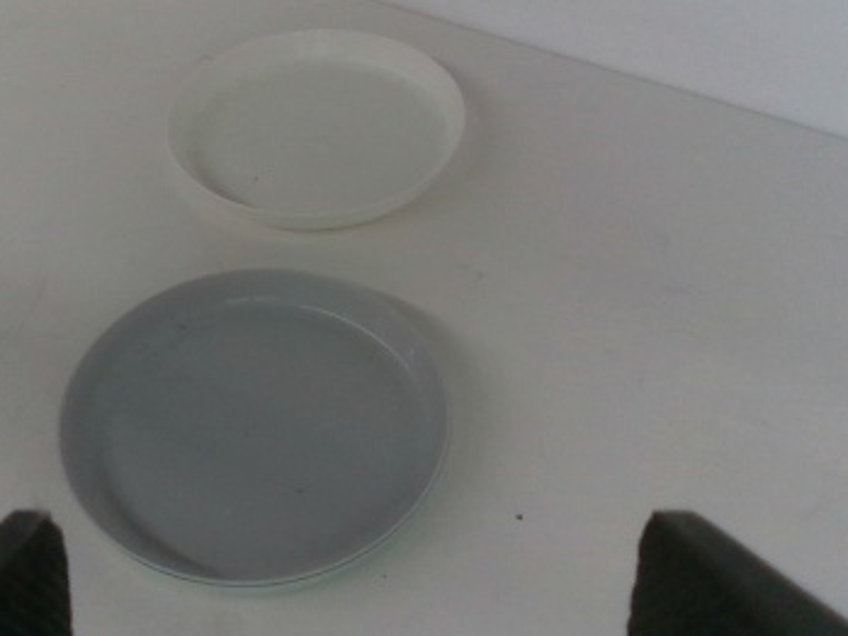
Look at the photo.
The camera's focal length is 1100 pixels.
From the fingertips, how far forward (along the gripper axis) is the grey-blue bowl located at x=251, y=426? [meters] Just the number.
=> 0.380
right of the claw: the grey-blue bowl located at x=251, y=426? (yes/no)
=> no
